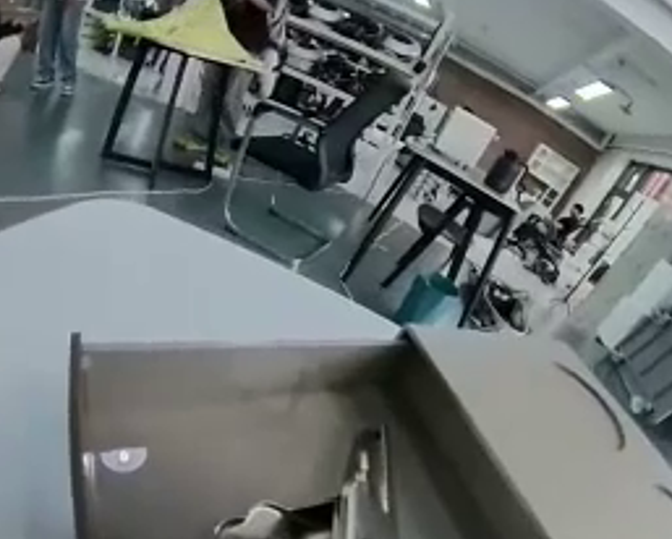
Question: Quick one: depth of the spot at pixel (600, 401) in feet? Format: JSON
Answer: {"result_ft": 0.8}

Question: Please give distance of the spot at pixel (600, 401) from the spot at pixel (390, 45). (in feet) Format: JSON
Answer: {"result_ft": 11.3}

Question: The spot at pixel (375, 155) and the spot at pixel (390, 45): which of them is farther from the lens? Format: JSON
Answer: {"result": "spot at pixel (375, 155)"}

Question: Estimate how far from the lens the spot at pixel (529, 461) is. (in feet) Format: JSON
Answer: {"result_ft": 0.5}

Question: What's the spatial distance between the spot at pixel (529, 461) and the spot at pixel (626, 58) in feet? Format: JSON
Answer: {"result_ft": 16.0}

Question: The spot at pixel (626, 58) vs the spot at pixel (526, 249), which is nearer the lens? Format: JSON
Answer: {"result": "spot at pixel (626, 58)"}

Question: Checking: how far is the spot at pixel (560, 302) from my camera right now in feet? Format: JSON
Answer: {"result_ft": 14.9}

